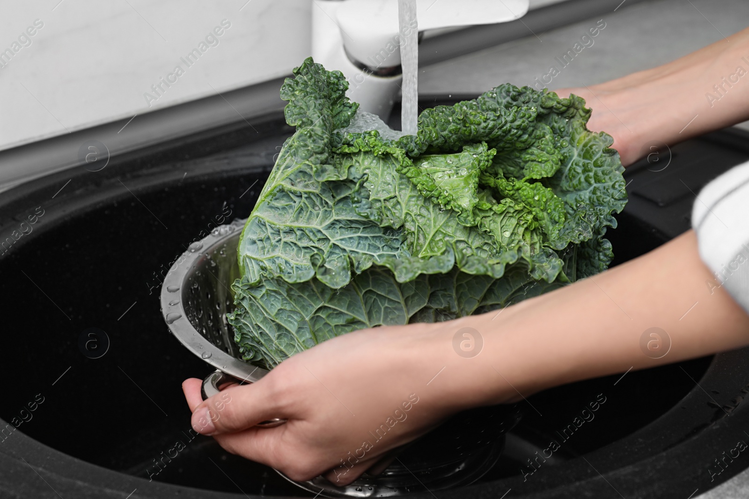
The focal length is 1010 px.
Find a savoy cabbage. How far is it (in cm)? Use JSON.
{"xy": [419, 214], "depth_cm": 58.2}
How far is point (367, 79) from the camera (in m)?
0.769
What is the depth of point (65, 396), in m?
0.673
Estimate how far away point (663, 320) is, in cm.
46.8
